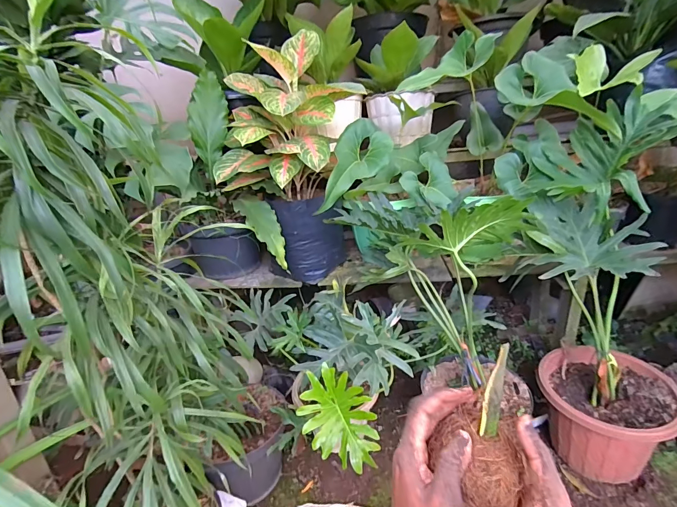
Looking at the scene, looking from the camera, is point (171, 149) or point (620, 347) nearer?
point (171, 149)

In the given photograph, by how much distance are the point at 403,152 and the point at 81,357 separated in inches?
35.14

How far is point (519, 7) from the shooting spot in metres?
1.38

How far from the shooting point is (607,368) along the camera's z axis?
0.84 meters

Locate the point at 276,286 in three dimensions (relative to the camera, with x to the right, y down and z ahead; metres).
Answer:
(-0.185, 0.098, 1.068)

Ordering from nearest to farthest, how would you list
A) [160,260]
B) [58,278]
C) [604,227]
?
[58,278] → [160,260] → [604,227]

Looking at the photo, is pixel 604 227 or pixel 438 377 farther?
pixel 438 377

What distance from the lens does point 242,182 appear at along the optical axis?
0.96 m

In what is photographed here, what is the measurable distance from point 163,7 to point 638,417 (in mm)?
1681

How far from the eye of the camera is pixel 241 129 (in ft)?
2.90

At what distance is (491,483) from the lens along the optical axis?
28.6 centimetres

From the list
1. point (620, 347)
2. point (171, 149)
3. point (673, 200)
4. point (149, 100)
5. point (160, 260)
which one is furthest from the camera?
point (620, 347)

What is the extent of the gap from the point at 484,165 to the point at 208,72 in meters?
0.90

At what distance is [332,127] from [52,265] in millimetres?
1005

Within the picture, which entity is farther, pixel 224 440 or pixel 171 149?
pixel 171 149

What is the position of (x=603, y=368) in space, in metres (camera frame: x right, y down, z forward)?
(0.630, 0.275, 0.848)

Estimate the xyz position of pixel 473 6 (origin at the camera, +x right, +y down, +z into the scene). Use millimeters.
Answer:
(557, -1022, 1472)

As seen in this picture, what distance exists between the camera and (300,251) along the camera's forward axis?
108.1 cm

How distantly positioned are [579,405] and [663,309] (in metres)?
1.00

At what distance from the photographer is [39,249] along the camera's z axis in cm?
39.2

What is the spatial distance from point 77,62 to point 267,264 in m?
0.77

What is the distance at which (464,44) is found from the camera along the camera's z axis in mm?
938

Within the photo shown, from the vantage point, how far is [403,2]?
1358 millimetres
